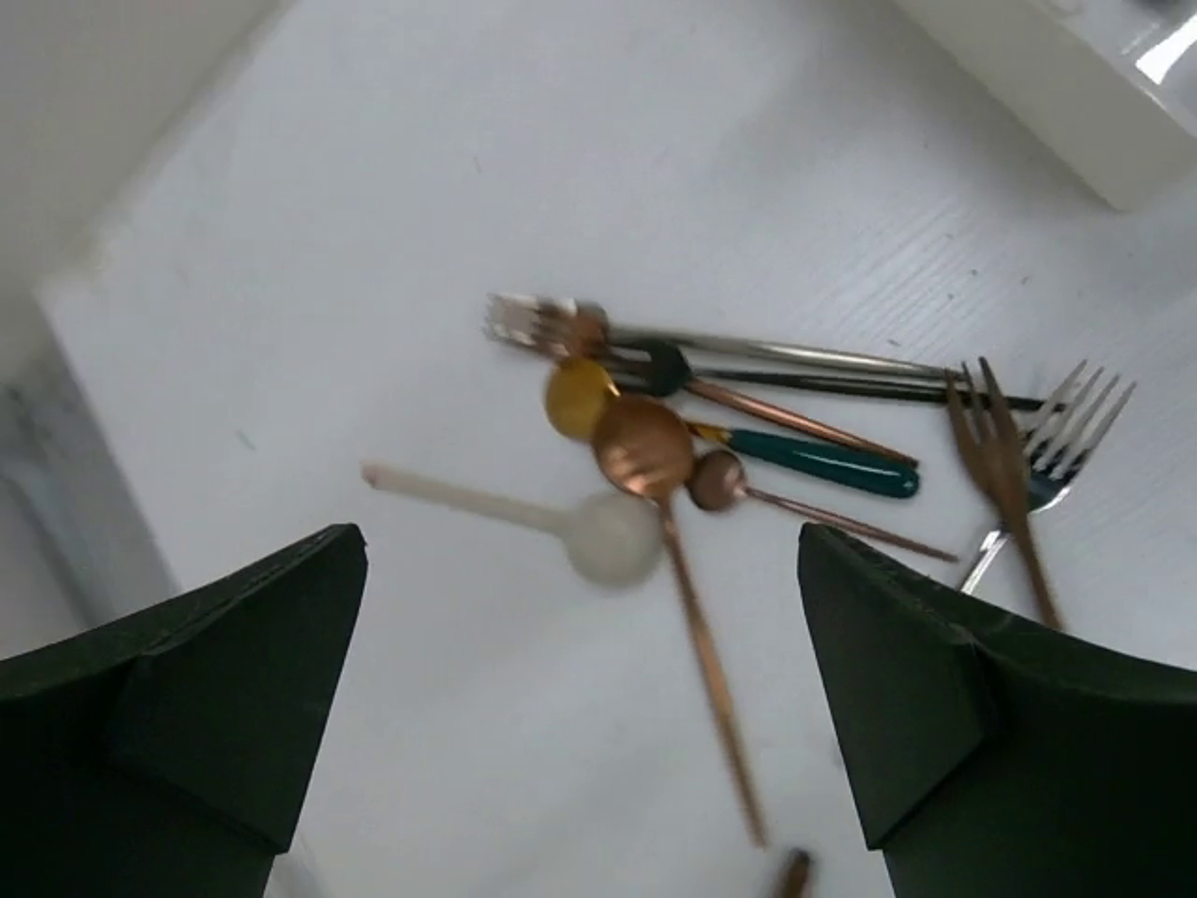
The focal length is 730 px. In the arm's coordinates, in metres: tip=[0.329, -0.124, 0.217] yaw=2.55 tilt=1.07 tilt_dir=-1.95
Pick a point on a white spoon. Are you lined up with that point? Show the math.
White spoon: pixel (608, 532)
Spot straight below the gripper: (751, 549)
Gap right in the image: about -0.065 m
Gap up in the image: about 0.009 m
Image right, in the arm's axes = (cos(yaw), sin(yaw)) = (cos(2.55), sin(2.55)) = (-0.830, 0.558)
Image up, in the arm's axes = (-sin(yaw), cos(yaw)) = (-0.558, -0.830)
Move = gap right * image right + gap up * image up = -0.065 * (-0.830, 0.558) + 0.009 * (-0.558, -0.830) = (0.049, -0.044) m
New position = tip + move = (0.329, -0.124) + (0.049, -0.044) = (0.378, -0.168) m
Distance to move = sqrt(0.049^2 + (-0.044)^2) = 0.066 m
Lined up (within 0.02 m)? 0.066 >= 0.02, so no
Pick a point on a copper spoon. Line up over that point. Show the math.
Copper spoon: pixel (642, 444)
Spot straight below the gripper: (751, 549)
Gap right in the image: about -0.045 m
Gap up in the image: about 0.048 m
Image right, in the arm's axes = (cos(yaw), sin(yaw)) = (cos(2.55), sin(2.55)) = (-0.830, 0.558)
Image up, in the arm's axes = (-sin(yaw), cos(yaw)) = (-0.558, -0.830)
Move = gap right * image right + gap up * image up = -0.045 * (-0.830, 0.558) + 0.048 * (-0.558, -0.830) = (0.011, -0.065) m
New position = tip + move = (0.329, -0.124) + (0.011, -0.065) = (0.340, -0.189) m
Distance to move = sqrt(0.011^2 + (-0.065)^2) = 0.066 m
Lined up before the move (within 0.02 m)? 0.066 >= 0.02, so no
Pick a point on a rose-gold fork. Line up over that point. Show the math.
Rose-gold fork: pixel (992, 444)
Spot straight below the gripper: (751, 549)
Gap right in the image: about 0.102 m
Gap up in the image: about 0.042 m
Image right, in the arm's axes = (cos(yaw), sin(yaw)) = (cos(2.55), sin(2.55)) = (-0.830, 0.558)
Image up, in the arm's axes = (-sin(yaw), cos(yaw)) = (-0.558, -0.830)
Move = gap right * image right + gap up * image up = 0.102 * (-0.830, 0.558) + 0.042 * (-0.558, -0.830) = (-0.108, 0.022) m
New position = tip + move = (0.329, -0.124) + (-0.108, 0.022) = (0.221, -0.102) m
Distance to move = sqrt((-0.108)^2 + 0.022^2) = 0.110 m
Lined up before the move (within 0.02 m)? 0.110 >= 0.02, so no
